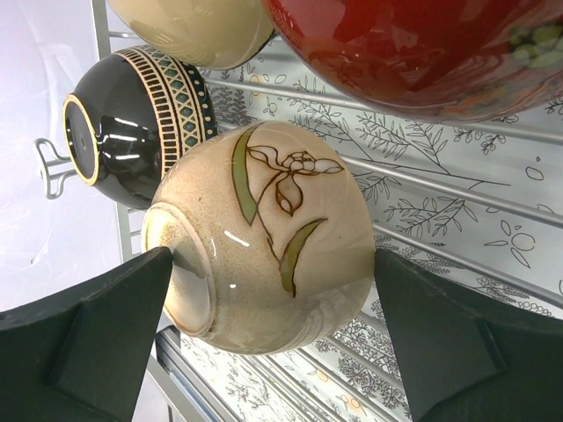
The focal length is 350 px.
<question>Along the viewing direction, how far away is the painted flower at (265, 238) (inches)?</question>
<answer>4.6 in.</answer>
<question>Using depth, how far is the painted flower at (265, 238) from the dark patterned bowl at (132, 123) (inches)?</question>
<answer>4.4 in.</answer>
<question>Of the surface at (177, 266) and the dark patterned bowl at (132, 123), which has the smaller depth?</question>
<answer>The surface at (177, 266).</answer>
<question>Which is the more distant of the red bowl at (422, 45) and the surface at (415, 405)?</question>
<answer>The surface at (415, 405).</answer>
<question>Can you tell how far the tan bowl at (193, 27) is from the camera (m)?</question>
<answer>0.143 m.</answer>
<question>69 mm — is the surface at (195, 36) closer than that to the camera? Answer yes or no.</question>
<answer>No.</answer>
